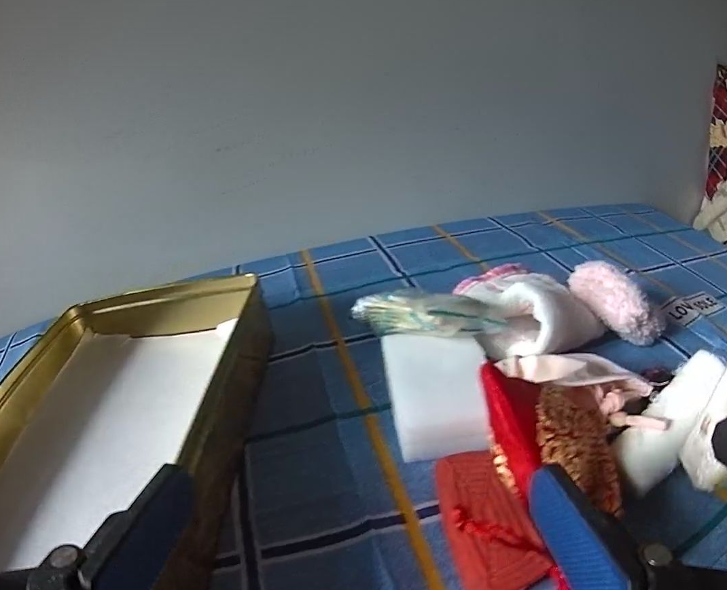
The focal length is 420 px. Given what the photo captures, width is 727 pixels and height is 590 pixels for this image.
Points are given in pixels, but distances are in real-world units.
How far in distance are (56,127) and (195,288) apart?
273 millimetres

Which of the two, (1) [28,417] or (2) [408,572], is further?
(1) [28,417]

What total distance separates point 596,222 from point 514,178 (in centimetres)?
12.5

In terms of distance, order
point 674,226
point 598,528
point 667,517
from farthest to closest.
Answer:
point 674,226, point 667,517, point 598,528

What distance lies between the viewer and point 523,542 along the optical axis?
0.424 ft

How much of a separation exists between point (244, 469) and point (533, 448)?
15.0cm

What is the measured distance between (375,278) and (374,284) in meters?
0.013

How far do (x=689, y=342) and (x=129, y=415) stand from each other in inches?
16.52

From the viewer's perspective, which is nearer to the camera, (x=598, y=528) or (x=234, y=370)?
(x=598, y=528)

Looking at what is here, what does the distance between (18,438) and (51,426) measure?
3.4cm

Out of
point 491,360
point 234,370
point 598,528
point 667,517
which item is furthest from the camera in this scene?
point 491,360

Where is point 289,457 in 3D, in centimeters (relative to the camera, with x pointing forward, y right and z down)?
(20.9, -4.0, 8.7)

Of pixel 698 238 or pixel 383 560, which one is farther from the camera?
pixel 698 238

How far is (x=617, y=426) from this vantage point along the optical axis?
161 millimetres

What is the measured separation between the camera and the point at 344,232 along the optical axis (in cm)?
48.3

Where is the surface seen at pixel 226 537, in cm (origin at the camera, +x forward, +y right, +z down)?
(16.5, -6.6, 11.3)

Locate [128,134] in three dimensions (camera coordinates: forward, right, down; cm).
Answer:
(36.9, -24.7, -17.9)

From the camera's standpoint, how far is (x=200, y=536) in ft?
0.482

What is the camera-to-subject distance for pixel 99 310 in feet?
1.053

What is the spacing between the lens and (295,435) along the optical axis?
0.734ft

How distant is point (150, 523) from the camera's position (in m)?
0.076

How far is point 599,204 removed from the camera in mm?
560

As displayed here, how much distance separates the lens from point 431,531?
0.160m
